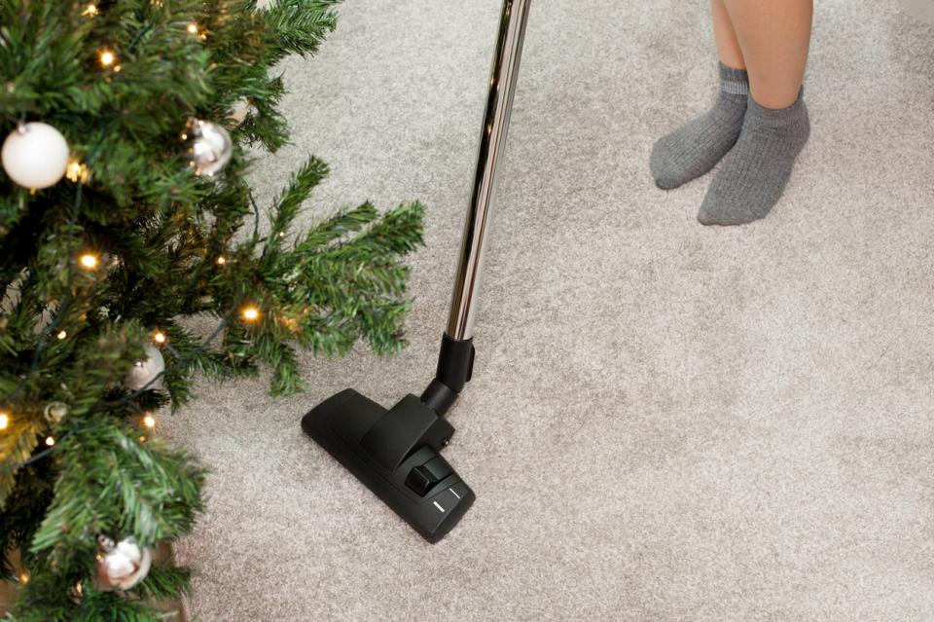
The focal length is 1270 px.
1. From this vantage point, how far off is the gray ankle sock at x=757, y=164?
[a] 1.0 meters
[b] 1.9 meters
b
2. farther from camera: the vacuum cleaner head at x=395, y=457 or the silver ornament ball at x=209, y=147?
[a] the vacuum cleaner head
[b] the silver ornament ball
a
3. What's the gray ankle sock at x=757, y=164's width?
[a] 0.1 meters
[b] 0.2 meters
a
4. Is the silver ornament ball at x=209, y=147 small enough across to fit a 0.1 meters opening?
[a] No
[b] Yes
b
